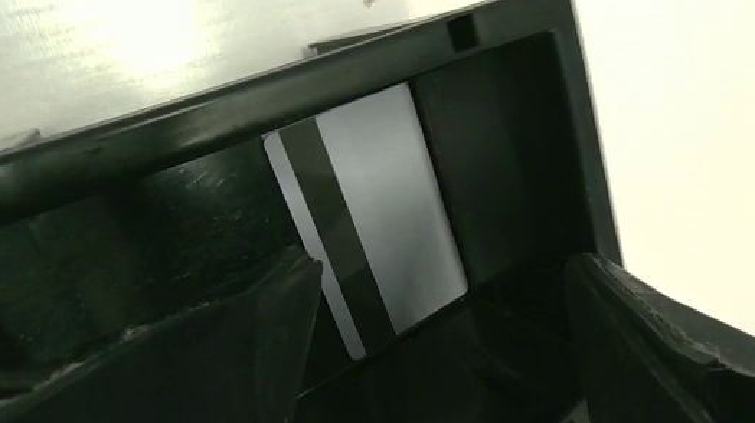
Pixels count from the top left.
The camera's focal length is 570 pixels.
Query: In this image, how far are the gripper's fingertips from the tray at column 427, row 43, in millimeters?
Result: 59 mm.
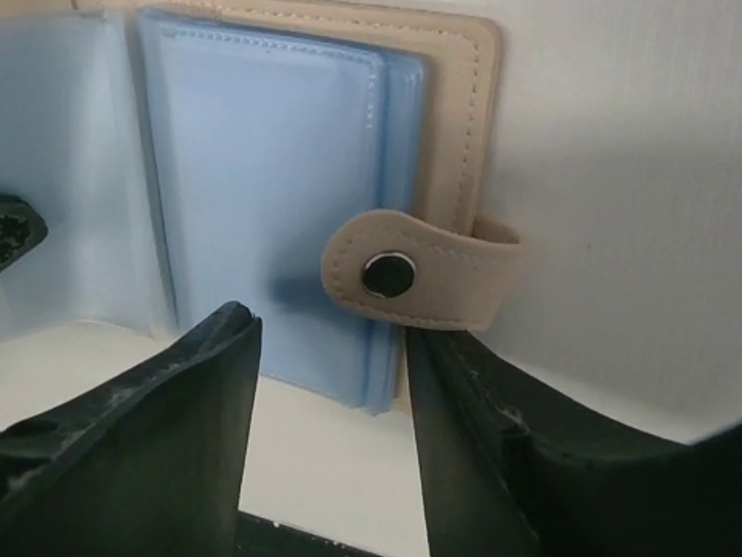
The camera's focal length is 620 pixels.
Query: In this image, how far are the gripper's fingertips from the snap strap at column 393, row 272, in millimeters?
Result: 35 mm.
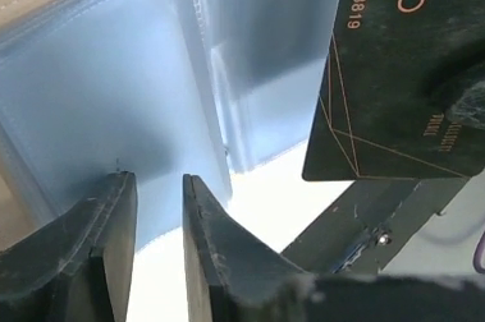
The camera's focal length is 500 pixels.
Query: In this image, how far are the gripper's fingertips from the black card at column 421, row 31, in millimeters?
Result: 81 mm.
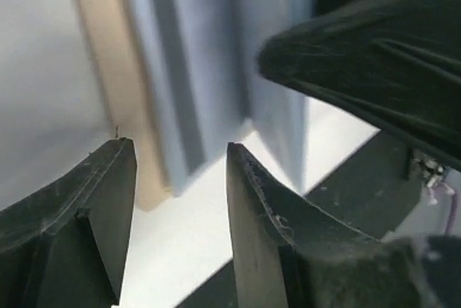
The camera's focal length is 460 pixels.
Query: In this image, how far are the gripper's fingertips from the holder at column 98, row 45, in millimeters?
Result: 44 mm.
